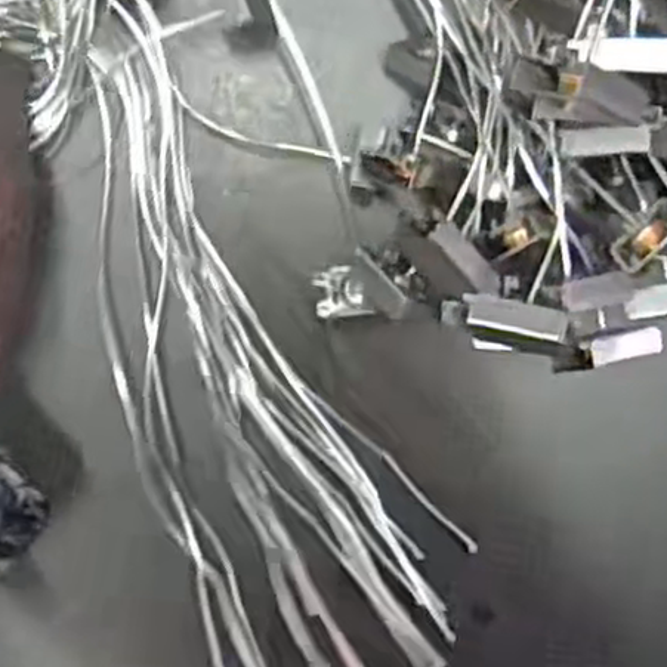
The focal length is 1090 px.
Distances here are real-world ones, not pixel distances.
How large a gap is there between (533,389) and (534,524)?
6.0cm

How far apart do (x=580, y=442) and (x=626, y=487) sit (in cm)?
2.9

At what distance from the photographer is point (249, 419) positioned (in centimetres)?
45.5

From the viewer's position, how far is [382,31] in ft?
1.505

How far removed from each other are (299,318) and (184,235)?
0.197 feet

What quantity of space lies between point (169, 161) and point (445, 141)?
0.366 feet

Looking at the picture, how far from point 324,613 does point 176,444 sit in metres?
0.098

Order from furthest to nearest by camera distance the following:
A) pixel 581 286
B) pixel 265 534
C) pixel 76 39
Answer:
pixel 265 534
pixel 76 39
pixel 581 286

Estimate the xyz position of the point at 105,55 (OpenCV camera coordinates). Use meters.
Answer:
(-0.090, -0.111, 0.437)

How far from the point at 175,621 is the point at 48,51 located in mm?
244

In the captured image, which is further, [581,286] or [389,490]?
[389,490]

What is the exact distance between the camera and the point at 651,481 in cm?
47.9

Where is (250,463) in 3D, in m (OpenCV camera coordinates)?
(-0.033, 0.053, 0.459)

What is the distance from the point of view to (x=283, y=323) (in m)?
0.466

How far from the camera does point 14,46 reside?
434 millimetres

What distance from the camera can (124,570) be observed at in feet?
1.579

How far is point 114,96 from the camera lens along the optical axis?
1.442 feet

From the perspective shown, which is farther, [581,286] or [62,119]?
[62,119]

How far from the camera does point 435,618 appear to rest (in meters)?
0.429

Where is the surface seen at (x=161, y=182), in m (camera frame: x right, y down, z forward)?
(-0.068, -0.061, 0.439)

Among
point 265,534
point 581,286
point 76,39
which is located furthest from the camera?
point 265,534

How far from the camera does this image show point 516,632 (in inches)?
19.08
